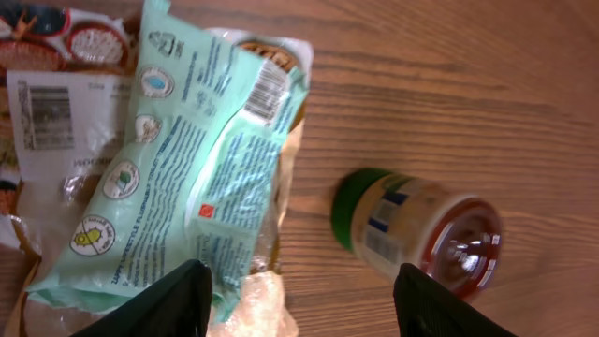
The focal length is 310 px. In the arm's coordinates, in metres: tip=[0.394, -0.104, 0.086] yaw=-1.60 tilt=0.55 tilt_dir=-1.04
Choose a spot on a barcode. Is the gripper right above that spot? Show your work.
Barcode: at (52, 137)
Where the gripper would land: (247, 224)
Offset right in the image: about -0.070 m
Offset up in the image: about 0.041 m
Image right, in the arm's axes = (cos(yaw), sin(yaw)) = (cos(-1.60), sin(-1.60)) = (-0.029, -1.000)
Image up, in the arm's axes = (-sin(yaw), cos(yaw)) = (1.000, -0.029)
Move = offset right * image right + offset up * image up = -0.070 * (-0.029, -1.000) + 0.041 * (1.000, -0.029) = (0.043, 0.069) m
Goal = tip + move = (0.394, -0.104) + (0.043, 0.069) = (0.437, -0.035) m
Distance to move = sqrt(0.043^2 + 0.069^2) = 0.081 m
Lined up (within 0.02 m)? 0.081 >= 0.02, so no
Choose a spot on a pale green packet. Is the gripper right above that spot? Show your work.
Pale green packet: at (175, 211)
Where the gripper would land: (247, 224)
Offset right in the image: about -0.030 m
Offset up in the image: about 0.011 m
Image right, in the arm's axes = (cos(yaw), sin(yaw)) = (cos(-1.60), sin(-1.60)) = (-0.029, -1.000)
Image up, in the arm's axes = (-sin(yaw), cos(yaw)) = (1.000, -0.029)
Move = offset right * image right + offset up * image up = -0.030 * (-0.029, -1.000) + 0.011 * (1.000, -0.029) = (0.012, 0.030) m
Goal = tip + move = (0.394, -0.104) + (0.012, 0.030) = (0.406, -0.074) m
Distance to move = sqrt(0.012^2 + 0.030^2) = 0.032 m
Lined up (within 0.02 m)? 0.032 >= 0.02, so no
